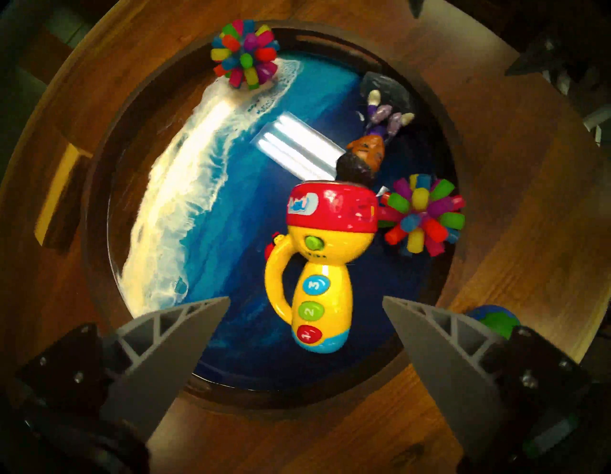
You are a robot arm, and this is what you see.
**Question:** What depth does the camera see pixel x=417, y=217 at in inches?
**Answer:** Close to 7.0 inches.

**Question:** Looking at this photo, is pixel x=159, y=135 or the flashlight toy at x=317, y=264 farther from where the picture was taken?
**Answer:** The more distant is pixel x=159, y=135.

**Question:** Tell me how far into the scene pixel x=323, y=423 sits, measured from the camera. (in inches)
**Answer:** 9.6 inches from the camera.

